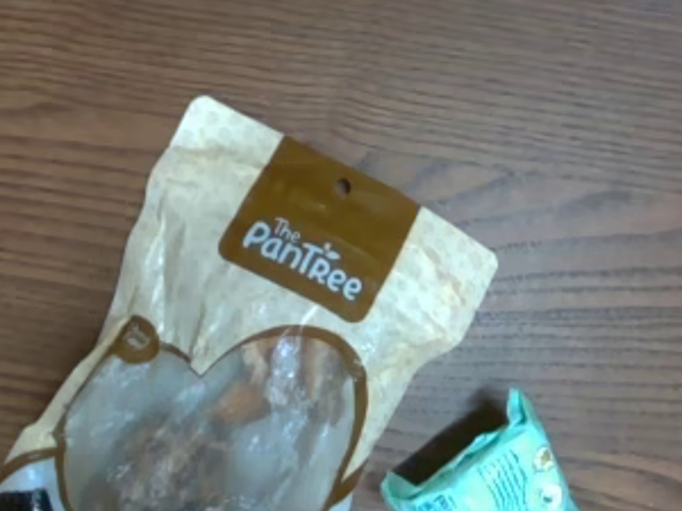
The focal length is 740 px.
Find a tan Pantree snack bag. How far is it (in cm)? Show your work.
Location: (303, 285)
Endpoints: (101, 334), (360, 465)
Apparent span = sqrt((360 - 101)^2 + (465 - 334)^2) = 290 px
Real span: about 13.0 cm
Distance from the camera = focal length * real span / apparent span = 740 * 13.0 / 290 = 33.2 cm
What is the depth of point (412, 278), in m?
0.316
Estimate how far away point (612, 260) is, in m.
0.333
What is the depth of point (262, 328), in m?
0.306
